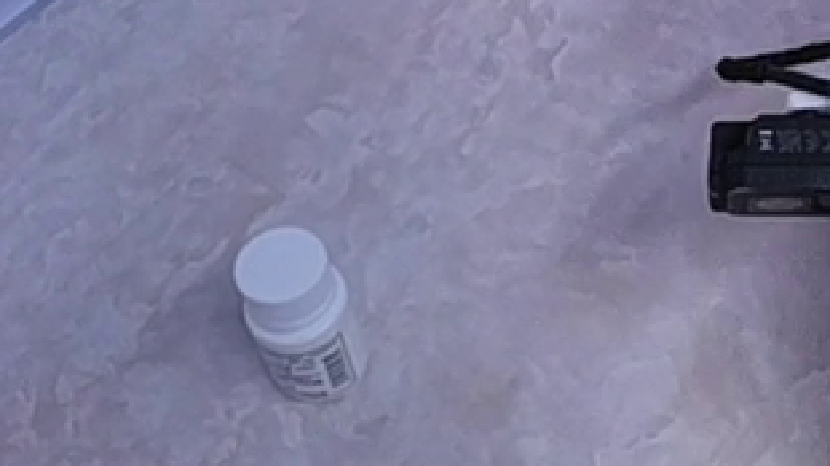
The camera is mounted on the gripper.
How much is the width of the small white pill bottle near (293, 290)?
3.3 cm

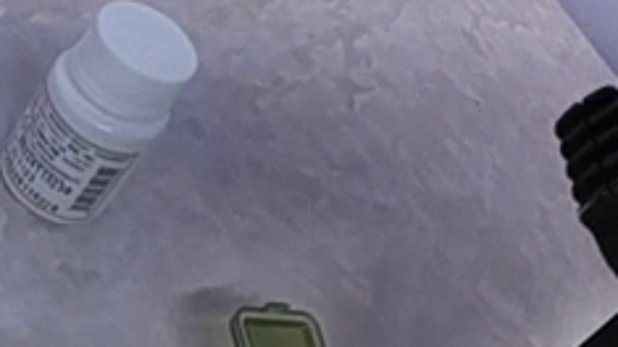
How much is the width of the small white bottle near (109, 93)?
3.1 cm

